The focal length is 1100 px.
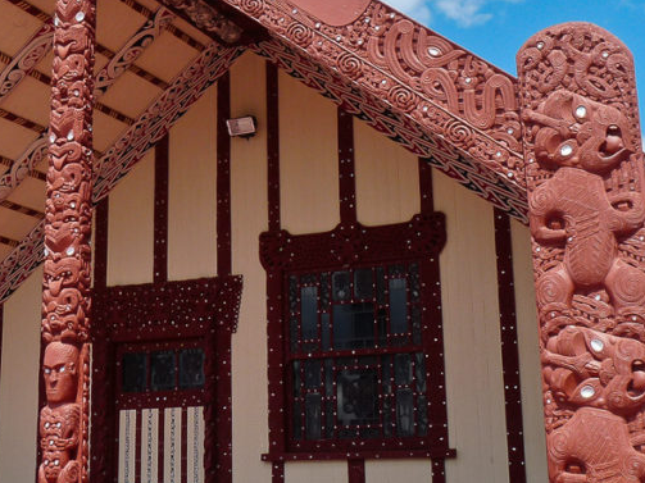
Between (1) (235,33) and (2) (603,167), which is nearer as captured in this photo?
(2) (603,167)

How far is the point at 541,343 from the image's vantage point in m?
5.79

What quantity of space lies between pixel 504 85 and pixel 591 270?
1133 millimetres

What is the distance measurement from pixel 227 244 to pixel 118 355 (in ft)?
4.79

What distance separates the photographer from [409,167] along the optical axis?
9221 mm

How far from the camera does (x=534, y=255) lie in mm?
5878

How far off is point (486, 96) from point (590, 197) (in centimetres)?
82

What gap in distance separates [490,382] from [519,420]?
0.36m

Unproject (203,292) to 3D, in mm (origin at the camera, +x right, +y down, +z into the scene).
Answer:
(-1049, 451, 9709)

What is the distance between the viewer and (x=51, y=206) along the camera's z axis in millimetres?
7108

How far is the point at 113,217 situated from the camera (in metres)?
10.3

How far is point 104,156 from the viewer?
10244 mm

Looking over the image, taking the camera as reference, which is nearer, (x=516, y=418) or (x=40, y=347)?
(x=516, y=418)

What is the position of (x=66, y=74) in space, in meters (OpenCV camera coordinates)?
(-1.73, -1.13, 7.31)

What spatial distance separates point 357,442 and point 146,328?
7.30ft

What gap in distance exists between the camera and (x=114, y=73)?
9.31 m

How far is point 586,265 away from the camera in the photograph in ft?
18.9

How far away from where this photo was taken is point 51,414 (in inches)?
265

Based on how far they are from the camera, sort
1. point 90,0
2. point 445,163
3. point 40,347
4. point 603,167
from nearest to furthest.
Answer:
point 603,167 < point 90,0 < point 445,163 < point 40,347

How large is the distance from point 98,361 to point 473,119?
507 cm

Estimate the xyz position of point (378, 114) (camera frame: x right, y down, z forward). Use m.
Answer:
(0.46, -1.05, 9.15)

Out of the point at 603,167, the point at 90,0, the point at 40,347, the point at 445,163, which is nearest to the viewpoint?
the point at 603,167

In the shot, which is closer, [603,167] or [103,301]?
[603,167]
